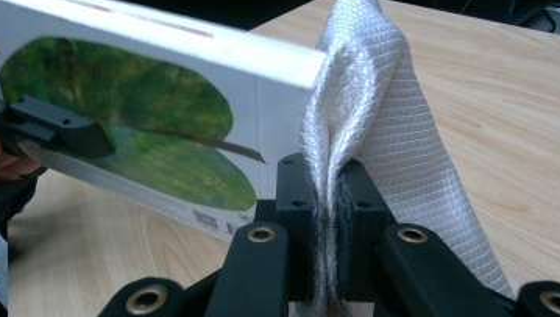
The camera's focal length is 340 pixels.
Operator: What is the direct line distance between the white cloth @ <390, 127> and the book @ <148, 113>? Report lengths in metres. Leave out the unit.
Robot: 0.09
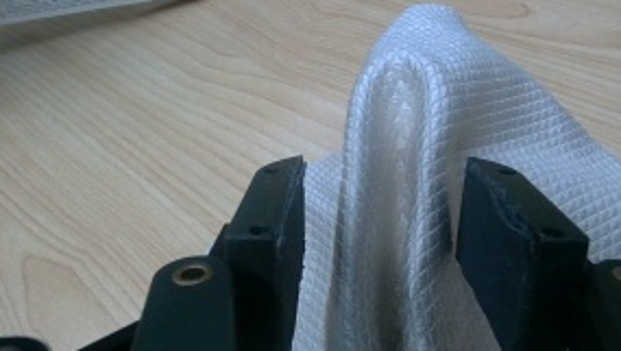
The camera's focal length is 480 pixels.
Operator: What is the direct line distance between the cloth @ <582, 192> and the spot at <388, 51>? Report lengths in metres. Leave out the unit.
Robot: 0.07
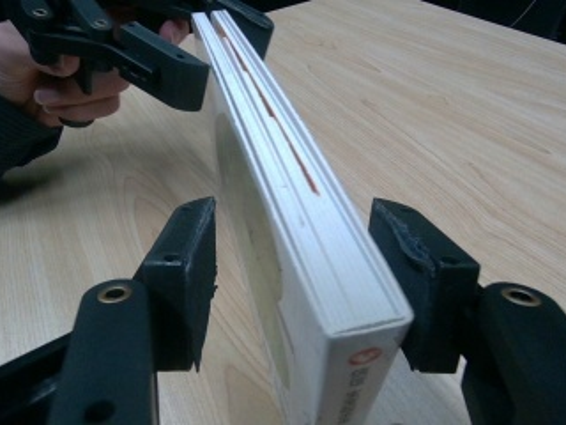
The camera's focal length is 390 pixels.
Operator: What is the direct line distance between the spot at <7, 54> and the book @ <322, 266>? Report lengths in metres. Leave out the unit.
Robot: 0.23
